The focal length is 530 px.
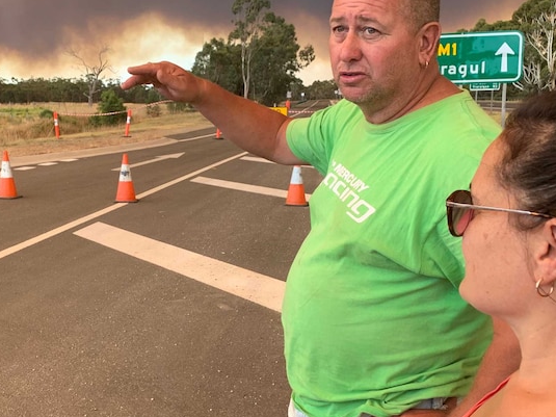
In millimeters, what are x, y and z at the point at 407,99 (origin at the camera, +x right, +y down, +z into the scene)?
(404, -341, 1642)

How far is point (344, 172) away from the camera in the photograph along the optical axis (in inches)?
67.8

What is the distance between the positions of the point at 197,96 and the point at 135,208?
6.31 meters

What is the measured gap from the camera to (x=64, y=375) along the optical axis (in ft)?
11.1

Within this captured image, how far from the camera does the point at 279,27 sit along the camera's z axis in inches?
2833

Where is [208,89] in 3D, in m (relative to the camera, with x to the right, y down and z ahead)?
(-0.32, -0.55, 2.41)

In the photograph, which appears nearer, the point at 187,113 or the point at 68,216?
the point at 68,216

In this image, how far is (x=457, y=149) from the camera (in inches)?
54.3

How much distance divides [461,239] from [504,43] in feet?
42.0

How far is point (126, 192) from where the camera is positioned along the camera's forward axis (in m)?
8.94

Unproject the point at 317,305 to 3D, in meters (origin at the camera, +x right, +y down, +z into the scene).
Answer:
(0.12, 0.30, 1.67)

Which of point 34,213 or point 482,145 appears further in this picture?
point 34,213

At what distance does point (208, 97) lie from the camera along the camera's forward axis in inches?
94.0

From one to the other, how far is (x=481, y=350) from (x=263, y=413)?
1.78 m

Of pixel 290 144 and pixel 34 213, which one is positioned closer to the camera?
pixel 290 144

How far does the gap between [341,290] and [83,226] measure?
6316mm

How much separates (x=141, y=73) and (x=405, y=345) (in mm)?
1673

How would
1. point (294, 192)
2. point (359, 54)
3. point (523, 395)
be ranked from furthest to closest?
1. point (294, 192)
2. point (359, 54)
3. point (523, 395)

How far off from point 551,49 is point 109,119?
3380cm

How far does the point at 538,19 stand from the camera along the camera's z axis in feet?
140

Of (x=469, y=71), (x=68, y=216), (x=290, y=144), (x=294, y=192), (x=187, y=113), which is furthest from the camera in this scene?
(x=187, y=113)

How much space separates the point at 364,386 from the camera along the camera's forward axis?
62.7 inches

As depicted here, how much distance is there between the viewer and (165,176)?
39.3 ft
